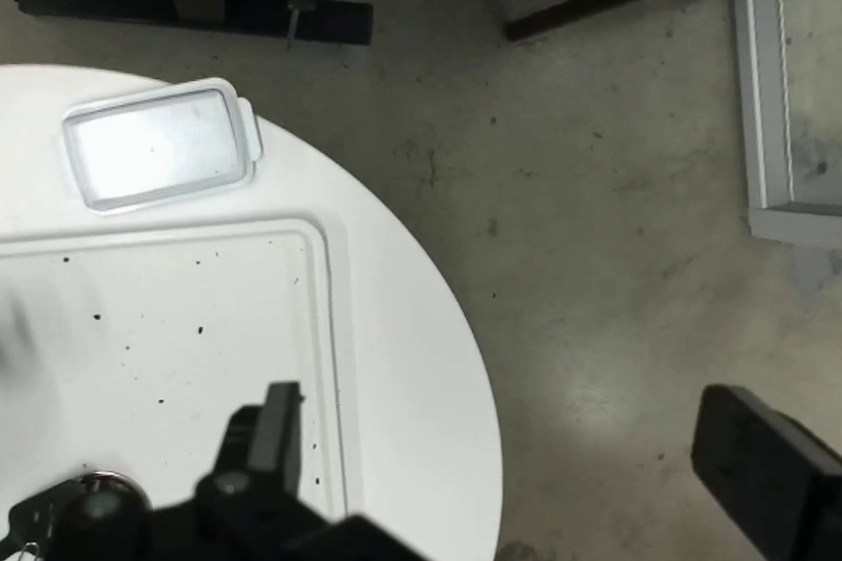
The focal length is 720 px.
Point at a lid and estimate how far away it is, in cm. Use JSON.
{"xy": [163, 144], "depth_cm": 64.4}
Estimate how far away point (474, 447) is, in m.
0.791
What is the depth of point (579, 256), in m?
1.575
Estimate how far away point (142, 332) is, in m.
0.706
